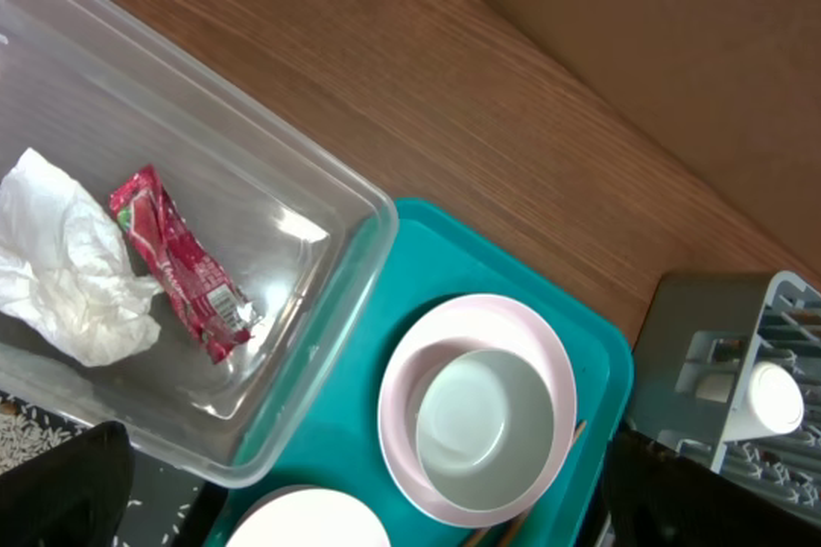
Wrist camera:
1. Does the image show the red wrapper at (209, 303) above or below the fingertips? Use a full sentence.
In the image, the red wrapper at (209, 303) is above the fingertips.
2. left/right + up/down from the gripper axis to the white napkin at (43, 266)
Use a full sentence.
The gripper should go 19.0 cm to the left and 4.9 cm down.
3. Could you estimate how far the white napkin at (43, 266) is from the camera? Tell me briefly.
It's roughly 28.4 cm from the lens.
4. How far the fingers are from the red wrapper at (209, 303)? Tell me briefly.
Close to 26.6 cm.
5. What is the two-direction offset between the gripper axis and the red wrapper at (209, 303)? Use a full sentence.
Move the gripper 11.0 cm to the left and 9.3 cm down.
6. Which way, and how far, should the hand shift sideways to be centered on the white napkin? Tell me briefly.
Maybe 19.0 cm to the left.
